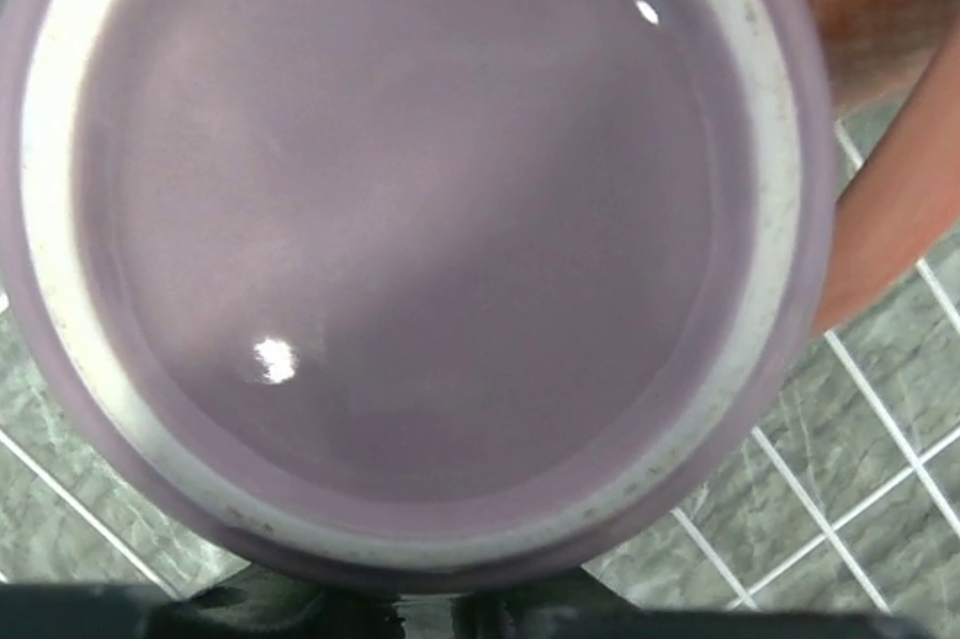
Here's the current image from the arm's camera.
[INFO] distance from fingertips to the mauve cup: 8.4cm
